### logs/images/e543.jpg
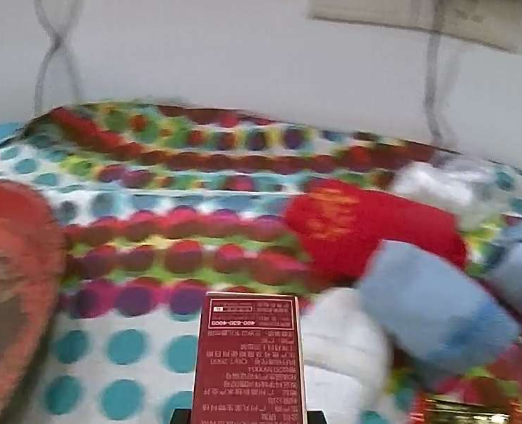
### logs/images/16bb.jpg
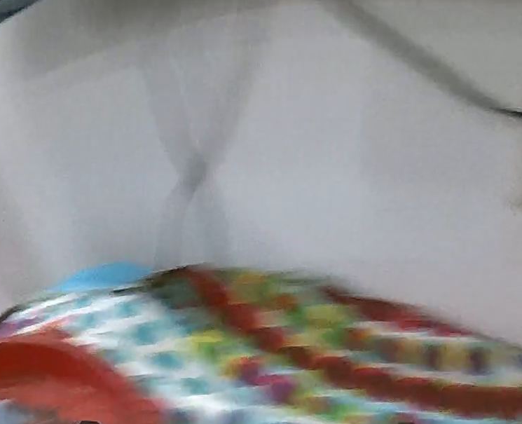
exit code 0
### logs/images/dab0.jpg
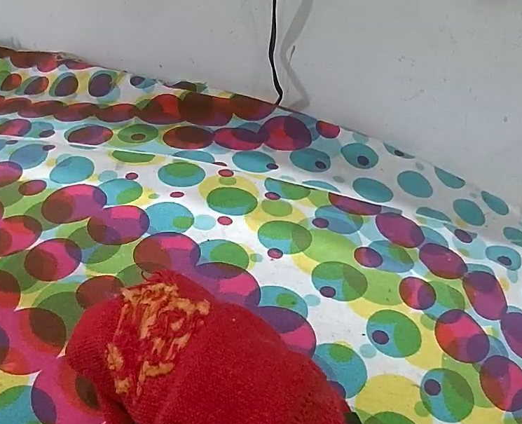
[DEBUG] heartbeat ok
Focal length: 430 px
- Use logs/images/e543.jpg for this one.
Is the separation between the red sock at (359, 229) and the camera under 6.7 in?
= No.
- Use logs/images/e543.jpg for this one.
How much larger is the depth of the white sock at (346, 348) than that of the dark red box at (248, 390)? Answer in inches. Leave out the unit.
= 3.1
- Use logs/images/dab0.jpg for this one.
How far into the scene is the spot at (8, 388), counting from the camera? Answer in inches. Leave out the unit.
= 4.6
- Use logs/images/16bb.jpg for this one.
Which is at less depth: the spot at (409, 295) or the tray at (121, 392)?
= tray at (121, 392)
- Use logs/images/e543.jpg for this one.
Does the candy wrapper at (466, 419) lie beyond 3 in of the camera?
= Yes.
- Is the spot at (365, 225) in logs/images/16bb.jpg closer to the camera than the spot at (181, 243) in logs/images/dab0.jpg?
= No.
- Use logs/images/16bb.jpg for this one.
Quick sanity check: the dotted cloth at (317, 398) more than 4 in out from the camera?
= Yes.
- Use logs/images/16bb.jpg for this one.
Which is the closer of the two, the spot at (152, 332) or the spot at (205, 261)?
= spot at (152, 332)
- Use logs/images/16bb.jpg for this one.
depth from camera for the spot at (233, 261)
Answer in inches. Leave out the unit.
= 15.2
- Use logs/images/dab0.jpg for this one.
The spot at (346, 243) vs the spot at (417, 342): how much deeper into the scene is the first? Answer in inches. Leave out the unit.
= 1.7
